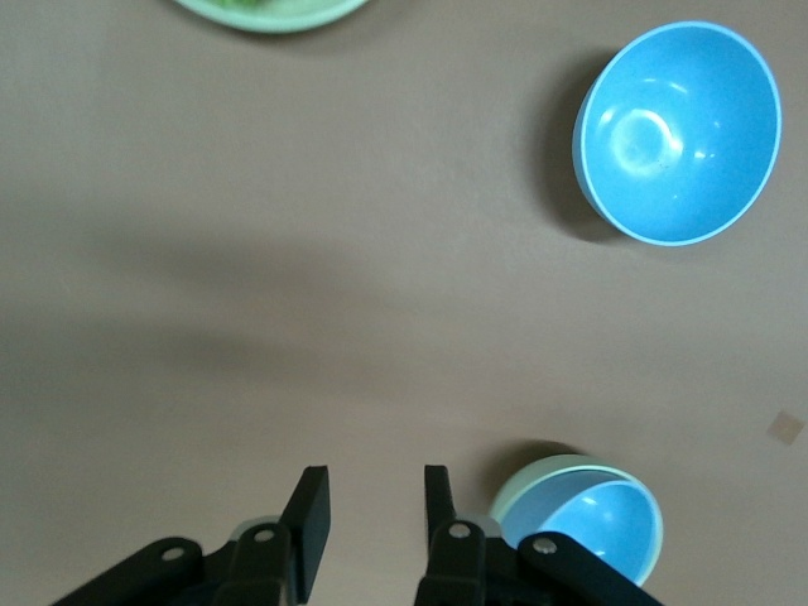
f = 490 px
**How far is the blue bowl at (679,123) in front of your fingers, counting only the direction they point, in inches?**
7.5in

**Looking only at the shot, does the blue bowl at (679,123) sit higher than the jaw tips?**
yes

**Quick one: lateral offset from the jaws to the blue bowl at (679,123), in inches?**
right by 7.9in

